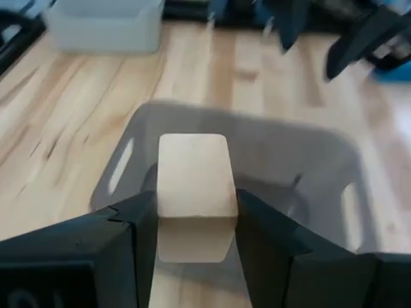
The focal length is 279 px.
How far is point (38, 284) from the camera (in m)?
0.036
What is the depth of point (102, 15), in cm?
52.8
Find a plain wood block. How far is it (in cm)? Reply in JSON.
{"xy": [192, 196], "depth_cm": 10.2}
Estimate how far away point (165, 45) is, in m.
0.493
